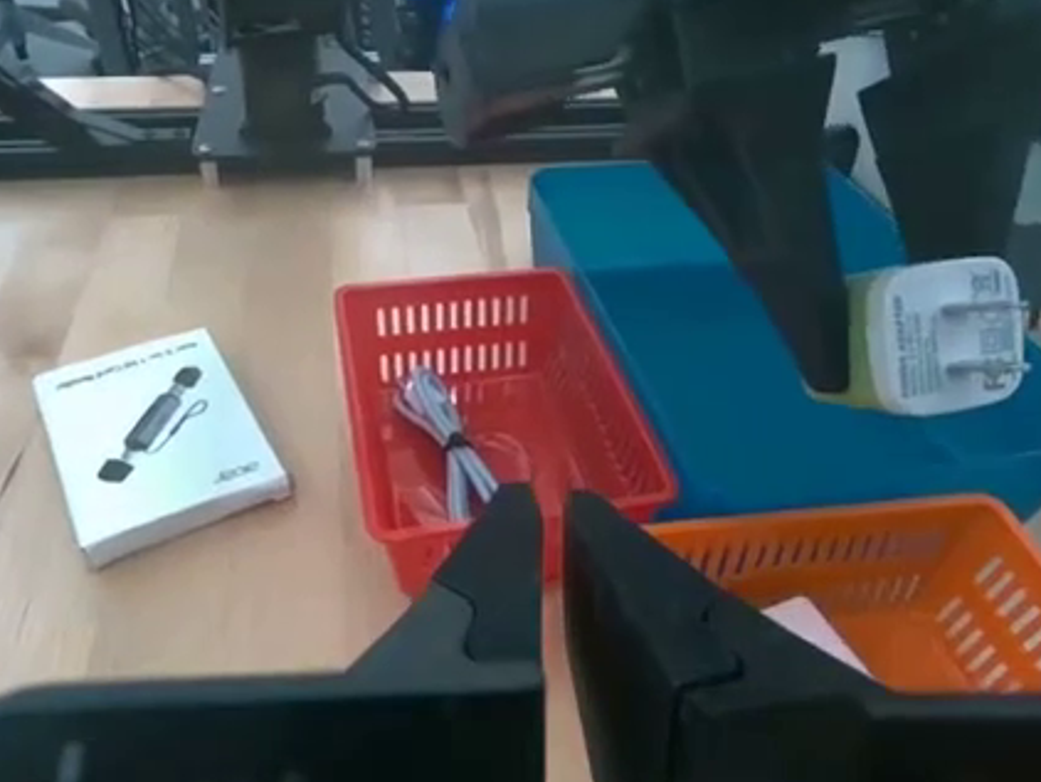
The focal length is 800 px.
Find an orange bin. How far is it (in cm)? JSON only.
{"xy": [926, 576], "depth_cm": 31.0}
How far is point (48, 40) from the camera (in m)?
2.732
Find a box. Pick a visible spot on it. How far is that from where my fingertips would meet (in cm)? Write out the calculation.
Where the fingertips would meet: pixel (567, 552), depth: about 10.9 cm
Box: pixel (164, 460), depth: about 34.8 cm
Ahead = object depth - fingertip depth = 34.8 - 10.9 = 23.9 cm
Right of the fingertips: about -15.3 cm
Down from the fingertips: about 0.1 cm
Distance = sqrt(ahead^2 + right^2 + down^2) = sqrt(23.9^2 + (-15.3)^2 + 0.1^2) = 28.4 cm
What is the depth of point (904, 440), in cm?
41.0
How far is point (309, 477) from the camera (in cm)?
36.7
